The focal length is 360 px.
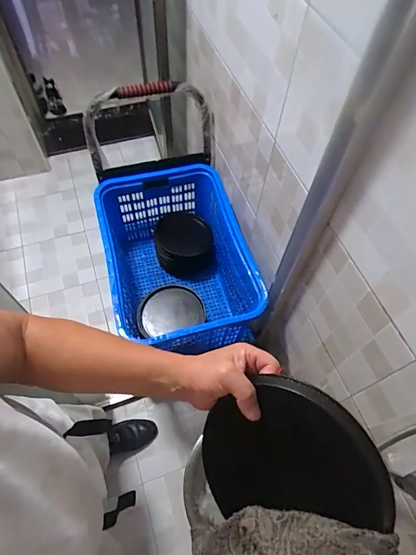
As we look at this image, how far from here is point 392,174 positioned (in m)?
0.57

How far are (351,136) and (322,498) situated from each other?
0.54m

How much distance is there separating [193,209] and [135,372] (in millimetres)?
1103

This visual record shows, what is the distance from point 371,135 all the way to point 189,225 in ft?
3.01

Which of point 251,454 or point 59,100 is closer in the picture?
point 251,454

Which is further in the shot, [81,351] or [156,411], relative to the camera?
[156,411]

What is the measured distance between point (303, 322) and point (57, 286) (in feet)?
3.46

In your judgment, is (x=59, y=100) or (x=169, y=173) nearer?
(x=169, y=173)

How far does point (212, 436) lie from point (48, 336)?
9.72 inches

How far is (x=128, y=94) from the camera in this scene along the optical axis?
1.11m

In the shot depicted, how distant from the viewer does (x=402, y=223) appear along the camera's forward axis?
597mm

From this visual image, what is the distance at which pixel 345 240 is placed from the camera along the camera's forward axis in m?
0.73

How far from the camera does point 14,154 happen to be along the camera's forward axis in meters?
1.65

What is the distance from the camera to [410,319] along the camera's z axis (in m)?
0.64

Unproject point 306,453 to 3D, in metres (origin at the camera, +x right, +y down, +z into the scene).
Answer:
(0.111, 0.199, 0.407)

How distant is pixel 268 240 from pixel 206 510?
2.733 ft

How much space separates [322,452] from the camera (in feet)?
1.30

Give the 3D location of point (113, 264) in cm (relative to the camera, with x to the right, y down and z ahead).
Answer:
(-29.1, -4.0, 111.0)

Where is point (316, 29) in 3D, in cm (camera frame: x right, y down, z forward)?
(20.3, -46.2, 67.3)

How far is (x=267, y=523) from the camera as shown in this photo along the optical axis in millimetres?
400

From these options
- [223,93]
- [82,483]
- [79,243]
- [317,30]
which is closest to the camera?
[82,483]

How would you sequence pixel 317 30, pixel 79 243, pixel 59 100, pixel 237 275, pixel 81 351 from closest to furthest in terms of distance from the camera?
pixel 81 351 < pixel 317 30 < pixel 237 275 < pixel 79 243 < pixel 59 100

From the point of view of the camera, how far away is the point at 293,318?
1081 mm
